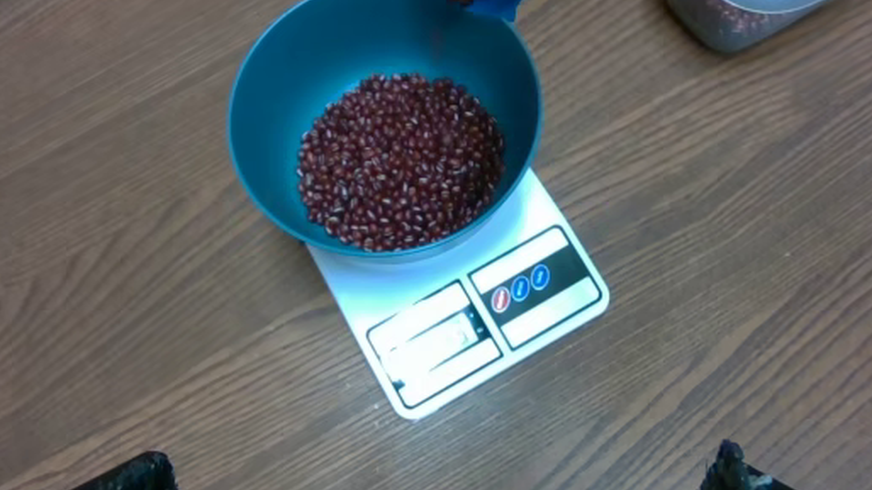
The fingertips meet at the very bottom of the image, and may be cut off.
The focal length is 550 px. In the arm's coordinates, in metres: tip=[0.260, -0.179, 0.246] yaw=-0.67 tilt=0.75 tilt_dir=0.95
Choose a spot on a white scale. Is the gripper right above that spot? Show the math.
White scale: at (452, 314)
Spot straight below the gripper: (463, 465)
Gap right in the picture ≈ -0.007 m
Gap up in the picture ≈ 0.090 m
Picture right, in the arm's axes = (cos(yaw), sin(yaw)) = (cos(-0.67), sin(-0.67)) = (0.784, -0.621)
Picture up, in the arm's axes = (-sin(yaw), cos(yaw)) = (0.621, 0.784)
Move = gap right × picture right + gap up × picture up = -0.007 × (0.784, -0.621) + 0.090 × (0.621, 0.784) = (0.050, 0.075) m
New position = tip + move = (0.260, -0.179) + (0.050, 0.075) = (0.310, -0.104) m
Length of the move = √(0.050² + 0.075²) = 0.090 m
Lined up (within 0.02 m)? 0.090 ≥ 0.02, so no
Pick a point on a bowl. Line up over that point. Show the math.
Bowl: at (365, 29)
Spot straight below the gripper: (463, 465)
Gap right in the picture ≈ -0.060 m
Gap up in the picture ≈ 0.253 m
Picture right, in the arm's axes = (cos(yaw), sin(yaw)) = (cos(-0.67), sin(-0.67)) = (0.784, -0.621)
Picture up, in the arm's axes = (-sin(yaw), cos(yaw)) = (0.621, 0.784)
Move = gap right × picture right + gap up × picture up = -0.060 × (0.784, -0.621) + 0.253 × (0.621, 0.784) = (0.110, 0.236) m
New position = tip + move = (0.260, -0.179) + (0.110, 0.236) = (0.370, 0.057) m
Length of the move = √(0.110² + 0.236²) = 0.260 m
Lined up to begin with (within 0.02 m)? 0.260 ≥ 0.02, so no
